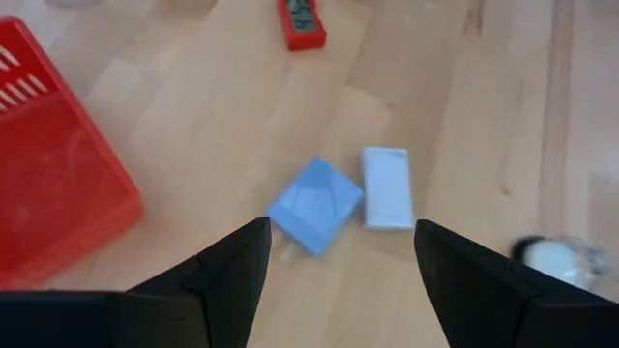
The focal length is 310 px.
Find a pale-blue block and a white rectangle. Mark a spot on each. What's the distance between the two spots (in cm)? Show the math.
Pale-blue block: pixel (314, 205), depth ≈ 21.0 cm
White rectangle: pixel (388, 188), depth ≈ 23.4 cm
Offset across the image ≈ 5.6 cm
Depth offset = 23.4 - 21.0 = 2.4 cm
Straight-line distance = √(offset across the image² + depth offset²) = √(5.6² + 2.4²) = 6.1 cm
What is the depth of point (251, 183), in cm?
23.8
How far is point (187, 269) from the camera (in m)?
0.07
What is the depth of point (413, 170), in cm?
25.9
